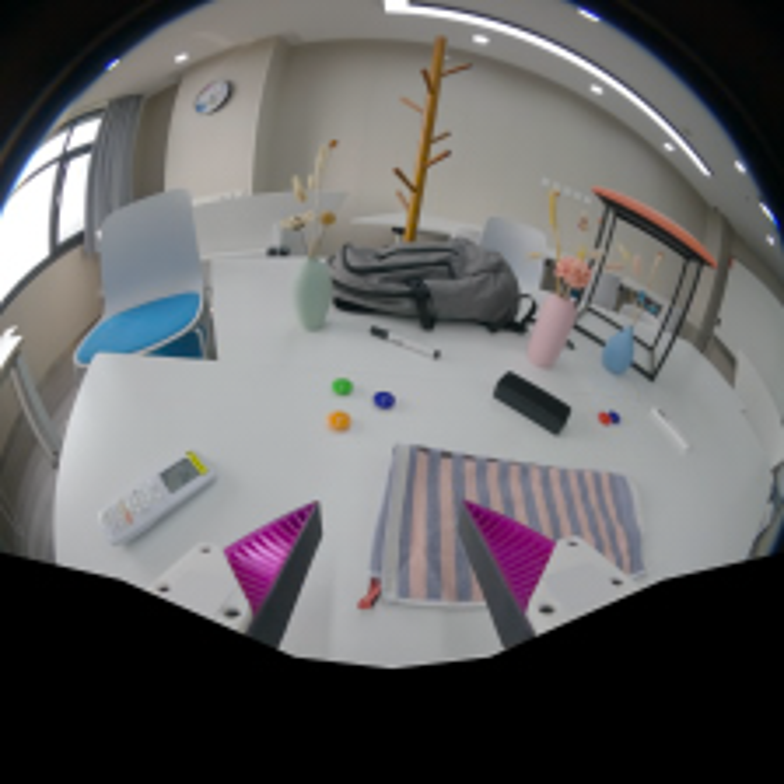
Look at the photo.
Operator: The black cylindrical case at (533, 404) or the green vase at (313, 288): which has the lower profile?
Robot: The black cylindrical case
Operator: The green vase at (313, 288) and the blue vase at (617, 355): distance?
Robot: 71 cm
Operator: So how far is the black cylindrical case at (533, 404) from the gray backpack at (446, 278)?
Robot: 34 cm
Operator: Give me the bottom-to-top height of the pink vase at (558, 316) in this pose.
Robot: 15 cm
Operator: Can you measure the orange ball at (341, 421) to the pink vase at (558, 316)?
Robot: 44 cm
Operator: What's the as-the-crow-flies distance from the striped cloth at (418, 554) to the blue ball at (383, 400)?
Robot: 22 cm
